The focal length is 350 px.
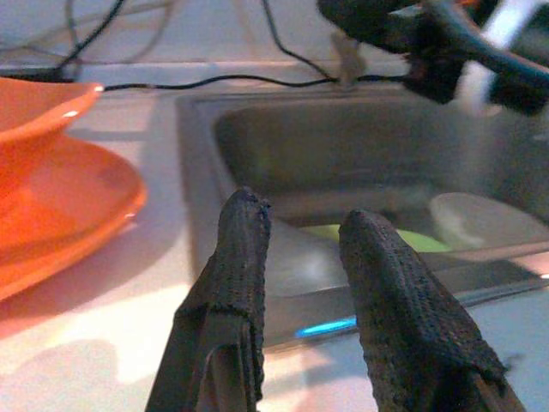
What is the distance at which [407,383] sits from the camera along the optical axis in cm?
6.2

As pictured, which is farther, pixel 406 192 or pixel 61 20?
pixel 406 192

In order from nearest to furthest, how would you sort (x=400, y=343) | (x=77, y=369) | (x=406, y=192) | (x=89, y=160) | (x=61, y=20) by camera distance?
(x=400, y=343), (x=77, y=369), (x=89, y=160), (x=61, y=20), (x=406, y=192)

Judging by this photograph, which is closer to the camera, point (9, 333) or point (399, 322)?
point (399, 322)

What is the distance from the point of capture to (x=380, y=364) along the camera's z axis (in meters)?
0.072

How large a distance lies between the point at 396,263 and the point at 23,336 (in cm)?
14.7

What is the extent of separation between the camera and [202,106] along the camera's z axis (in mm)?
429

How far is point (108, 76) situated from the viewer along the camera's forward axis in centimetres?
46.3

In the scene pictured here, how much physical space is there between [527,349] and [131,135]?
1.125 ft

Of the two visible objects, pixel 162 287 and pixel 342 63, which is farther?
pixel 342 63

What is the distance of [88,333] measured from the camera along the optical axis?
139 millimetres

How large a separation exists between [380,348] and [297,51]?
21.35 inches

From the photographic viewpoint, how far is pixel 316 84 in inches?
21.57

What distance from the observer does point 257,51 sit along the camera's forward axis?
0.519 m

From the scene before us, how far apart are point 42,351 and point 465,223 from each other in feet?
1.757

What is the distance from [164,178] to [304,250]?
0.441ft

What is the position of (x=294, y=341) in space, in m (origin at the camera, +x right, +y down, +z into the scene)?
(0.007, 0.050, 0.134)

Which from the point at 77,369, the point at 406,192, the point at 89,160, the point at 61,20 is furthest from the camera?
the point at 406,192

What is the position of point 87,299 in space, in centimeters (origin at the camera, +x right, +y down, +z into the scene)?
(-8.6, 3.9, 15.3)

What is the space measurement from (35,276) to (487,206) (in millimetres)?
578

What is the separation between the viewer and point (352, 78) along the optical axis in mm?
510

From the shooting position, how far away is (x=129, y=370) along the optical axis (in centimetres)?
12.6

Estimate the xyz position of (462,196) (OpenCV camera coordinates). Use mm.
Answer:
(292, -26, 538)
